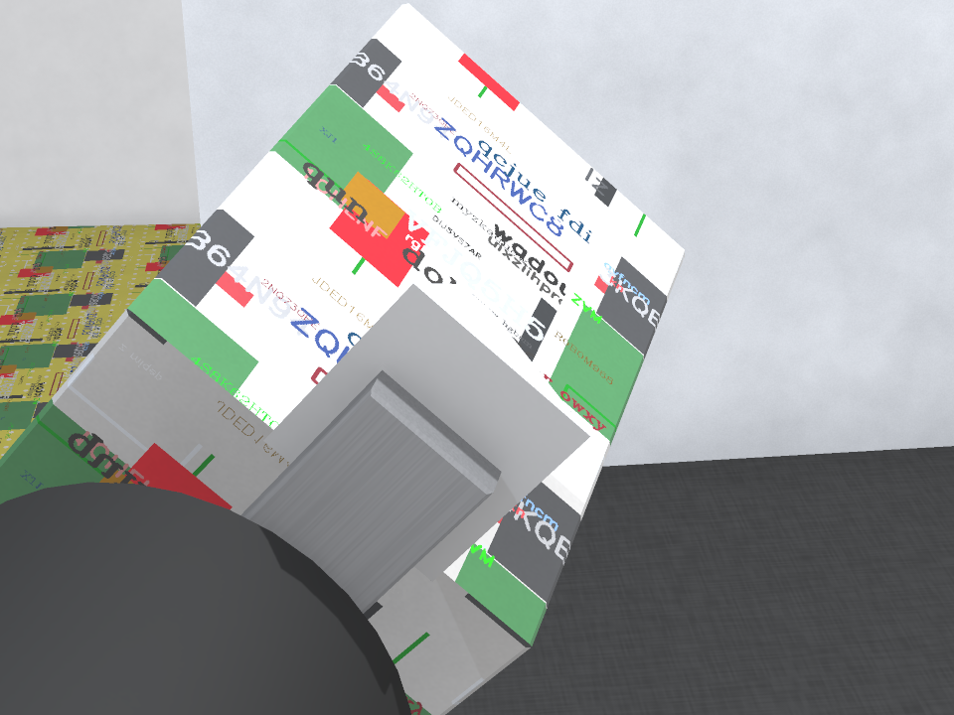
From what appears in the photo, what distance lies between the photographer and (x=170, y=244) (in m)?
3.212

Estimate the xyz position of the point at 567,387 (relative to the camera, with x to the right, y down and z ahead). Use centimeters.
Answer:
(1.5, 0.5, 30.5)

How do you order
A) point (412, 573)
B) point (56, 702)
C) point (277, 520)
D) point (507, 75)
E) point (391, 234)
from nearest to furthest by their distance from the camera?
point (56, 702)
point (277, 520)
point (412, 573)
point (391, 234)
point (507, 75)

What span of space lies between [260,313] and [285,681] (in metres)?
0.076

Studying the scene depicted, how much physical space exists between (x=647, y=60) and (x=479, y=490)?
61.4 cm

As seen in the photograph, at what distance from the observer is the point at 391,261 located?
0.966ft

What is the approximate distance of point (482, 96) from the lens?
1.140 ft

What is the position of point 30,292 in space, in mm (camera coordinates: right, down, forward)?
(-746, -109, 3006)

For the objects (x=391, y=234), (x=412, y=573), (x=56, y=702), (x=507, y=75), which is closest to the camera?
(x=56, y=702)

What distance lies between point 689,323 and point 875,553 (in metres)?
0.141

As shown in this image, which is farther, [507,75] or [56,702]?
[507,75]

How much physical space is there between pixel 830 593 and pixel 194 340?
1.830 ft

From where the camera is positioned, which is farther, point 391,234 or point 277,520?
point 391,234

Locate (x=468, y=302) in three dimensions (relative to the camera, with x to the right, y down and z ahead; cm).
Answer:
(-0.1, -0.8, 24.9)

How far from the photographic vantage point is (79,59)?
3194mm

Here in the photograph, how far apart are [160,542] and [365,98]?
13.0 centimetres

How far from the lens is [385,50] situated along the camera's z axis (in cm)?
33.5

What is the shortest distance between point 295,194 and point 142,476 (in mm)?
55

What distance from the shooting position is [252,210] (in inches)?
11.00

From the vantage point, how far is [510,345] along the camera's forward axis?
0.240m

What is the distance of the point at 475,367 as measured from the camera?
212mm

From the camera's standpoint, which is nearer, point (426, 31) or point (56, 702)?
point (56, 702)

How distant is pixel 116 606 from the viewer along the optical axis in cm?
19.9
